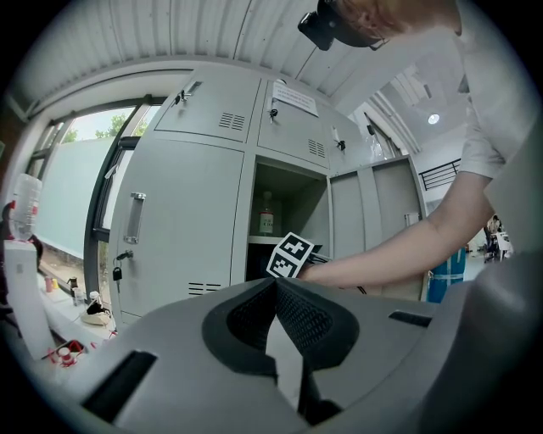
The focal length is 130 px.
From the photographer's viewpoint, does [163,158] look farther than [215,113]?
No

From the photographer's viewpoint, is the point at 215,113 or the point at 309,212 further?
the point at 309,212

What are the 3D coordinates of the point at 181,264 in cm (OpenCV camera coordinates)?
(-18.3, 9.7, 21.6)

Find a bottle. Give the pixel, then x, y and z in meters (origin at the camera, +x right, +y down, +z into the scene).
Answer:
[267,214], at (-0.020, -0.010, 0.509)

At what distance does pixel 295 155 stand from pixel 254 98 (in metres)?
0.261

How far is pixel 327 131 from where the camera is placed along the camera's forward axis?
44.9 centimetres

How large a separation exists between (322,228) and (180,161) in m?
0.448

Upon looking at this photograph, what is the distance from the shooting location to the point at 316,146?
40.4cm

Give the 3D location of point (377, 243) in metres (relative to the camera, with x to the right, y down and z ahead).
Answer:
(0.257, 0.067, 0.257)

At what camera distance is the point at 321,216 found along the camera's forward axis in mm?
424

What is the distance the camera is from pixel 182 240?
0.225 metres

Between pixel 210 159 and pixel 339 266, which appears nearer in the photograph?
pixel 339 266

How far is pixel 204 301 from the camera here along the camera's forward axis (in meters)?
0.067

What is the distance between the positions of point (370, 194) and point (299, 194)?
0.333 meters

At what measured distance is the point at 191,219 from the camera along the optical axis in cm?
23.8

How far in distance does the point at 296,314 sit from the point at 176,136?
0.409 meters

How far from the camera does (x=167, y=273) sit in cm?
20.2

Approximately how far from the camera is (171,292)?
0.197 meters
